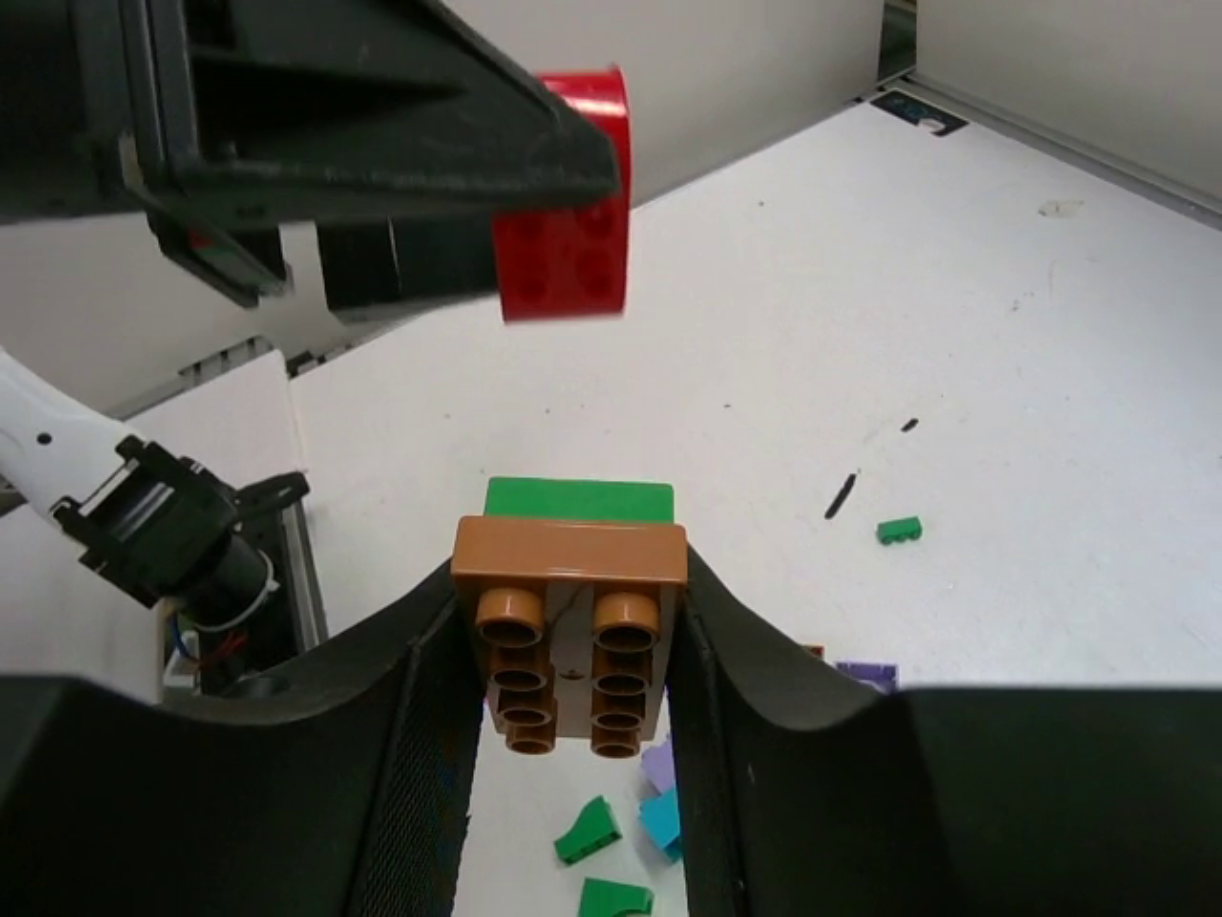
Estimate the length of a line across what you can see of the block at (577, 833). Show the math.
Physical size ≈ 3.3 cm
Opposite edges: (555, 847), (613, 814)
Apparent size = sqrt((613 - 555)^2 + (847 - 814)^2) = 67 px
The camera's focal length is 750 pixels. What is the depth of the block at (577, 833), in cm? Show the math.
Depth = focal length * physical size / apparent size = 750 * 3.3 / 67 = 36.9 cm
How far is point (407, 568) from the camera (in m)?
0.529
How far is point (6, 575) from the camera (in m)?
0.625
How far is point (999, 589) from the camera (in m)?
0.413
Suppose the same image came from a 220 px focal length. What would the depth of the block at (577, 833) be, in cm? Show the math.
Depth = focal length * physical size / apparent size = 220 * 3.3 / 67 = 10.8 cm
